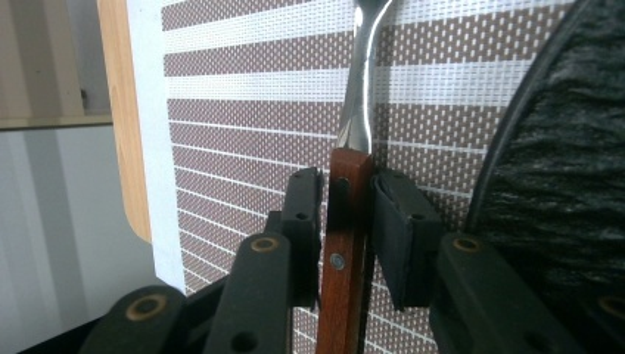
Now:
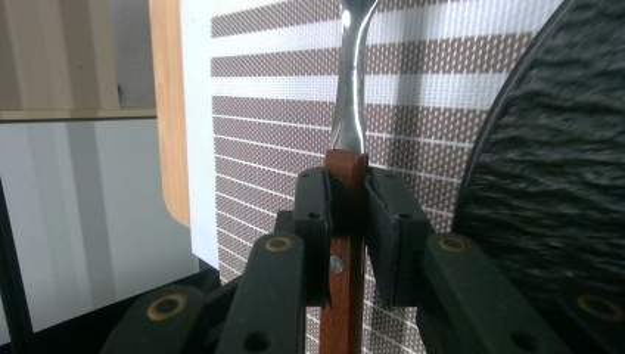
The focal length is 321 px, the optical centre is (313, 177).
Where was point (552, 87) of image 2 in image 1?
[594, 75]
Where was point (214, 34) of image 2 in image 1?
[165, 27]
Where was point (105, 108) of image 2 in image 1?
[68, 115]
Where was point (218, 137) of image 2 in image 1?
[177, 146]
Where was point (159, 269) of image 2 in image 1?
[135, 282]
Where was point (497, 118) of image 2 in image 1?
[520, 117]
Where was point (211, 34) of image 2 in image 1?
[162, 27]
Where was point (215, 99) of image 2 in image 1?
[171, 102]
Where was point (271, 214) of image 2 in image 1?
[240, 233]
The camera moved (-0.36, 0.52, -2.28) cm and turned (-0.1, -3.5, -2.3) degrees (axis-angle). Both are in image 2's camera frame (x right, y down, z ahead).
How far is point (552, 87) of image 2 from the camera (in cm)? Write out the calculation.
In image 1: (594, 75)
Lens distortion: small
Corrected for the turn = (594, 75) rotated by (0.1, 3.5, 2.3) degrees = (635, 81)
Shift in x = 635 - 552 = 83 px
Pixels from centre = 635 - 313 = 322 px
Depth = (focal length * move right - pixels from centre * move ahead) / shift = (321 * (-0.36) - 322 * (-2.28)) / 83 = (-115.56 - (-734.16)) / 83 = 618.6 / 83 = 7.5 cm
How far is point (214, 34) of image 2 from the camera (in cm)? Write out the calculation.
In image 1: (165, 27)
Lens distortion: small
Corrected for the turn = (165, 27) rotated by (0.1, 3.5, 2.3) degrees = (194, 25)
Shift in x = 194 - 214 = -20 px
Pixels from centre = 194 - 313 = -119 px
Depth = (focal length * move right - pixels from centre * move ahead) / shift = (321 * (-0.36) - (-119) * (-2.28)) / (-20) = (-115.56 - 271.32) / (-20) = -386.88 / (-20) = 19.3 cm
